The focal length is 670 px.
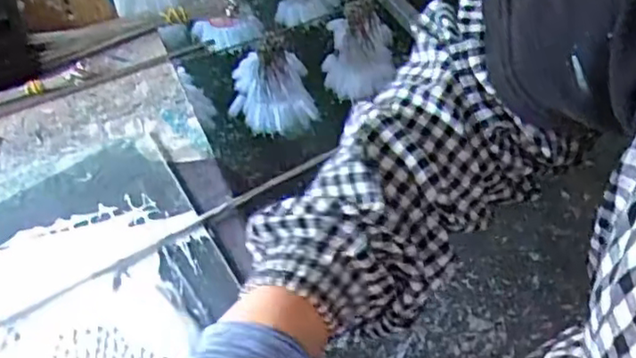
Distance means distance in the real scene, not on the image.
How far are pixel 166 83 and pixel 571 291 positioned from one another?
0.928 metres

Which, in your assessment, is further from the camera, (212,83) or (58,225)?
(212,83)

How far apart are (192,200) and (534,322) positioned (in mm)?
888

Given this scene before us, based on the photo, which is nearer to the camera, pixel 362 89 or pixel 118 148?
pixel 118 148

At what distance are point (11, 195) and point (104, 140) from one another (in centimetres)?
8.9

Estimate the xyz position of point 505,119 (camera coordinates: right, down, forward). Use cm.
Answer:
(10.6, -3.3, 37.7)

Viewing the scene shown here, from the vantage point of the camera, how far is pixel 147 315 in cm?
46.3

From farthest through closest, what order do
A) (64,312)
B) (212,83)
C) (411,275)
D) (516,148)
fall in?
(212,83), (64,312), (516,148), (411,275)

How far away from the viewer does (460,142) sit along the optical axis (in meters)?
0.370

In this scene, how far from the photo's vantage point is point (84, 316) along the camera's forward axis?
464 mm

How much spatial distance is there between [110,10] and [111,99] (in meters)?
0.135

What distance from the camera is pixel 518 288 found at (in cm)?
127.2

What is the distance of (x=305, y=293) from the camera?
0.315 meters

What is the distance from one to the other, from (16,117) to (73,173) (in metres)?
0.101

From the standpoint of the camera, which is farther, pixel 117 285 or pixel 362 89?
pixel 362 89

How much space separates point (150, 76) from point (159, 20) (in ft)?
0.240

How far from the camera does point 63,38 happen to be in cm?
65.4

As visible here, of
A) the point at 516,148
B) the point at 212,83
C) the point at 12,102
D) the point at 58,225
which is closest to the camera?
the point at 516,148

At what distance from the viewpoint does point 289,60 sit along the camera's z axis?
1.358 meters

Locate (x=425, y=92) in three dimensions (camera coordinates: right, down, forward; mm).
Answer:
(61, -49, 380)

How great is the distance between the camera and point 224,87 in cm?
169.5

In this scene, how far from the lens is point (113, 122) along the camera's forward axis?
23.84 inches

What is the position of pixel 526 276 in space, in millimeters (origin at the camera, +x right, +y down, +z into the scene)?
(400, 187, 1280)
